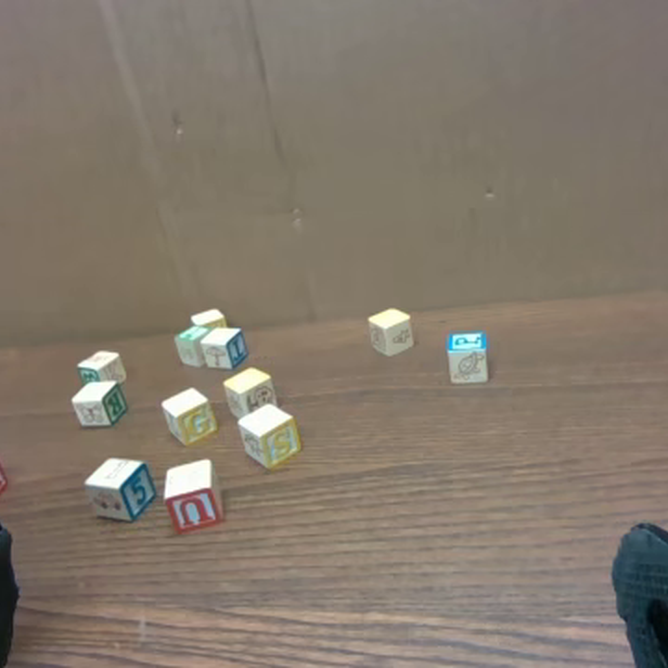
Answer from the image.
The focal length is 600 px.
Swiping on a touchscreen showing this image from the cream cube at column 269, row 435 straight over to the blue-faced cube at column 468, row 342, would the swipe go right or left?
right

Suppose the cream cube at column 269, row 435 gets packed so it sits right over the blue-faced cube at column 468, row 342. In the photo, does the cream cube at column 269, row 435 move left or right?
right

